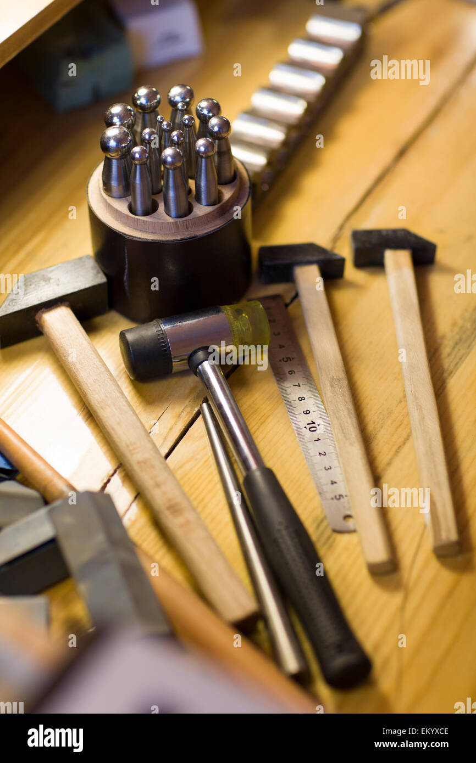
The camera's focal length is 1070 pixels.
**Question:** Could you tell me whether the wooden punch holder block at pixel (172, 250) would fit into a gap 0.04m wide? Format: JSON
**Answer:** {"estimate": false}

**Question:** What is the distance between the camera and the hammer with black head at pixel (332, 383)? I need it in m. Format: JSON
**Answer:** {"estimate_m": 0.538}

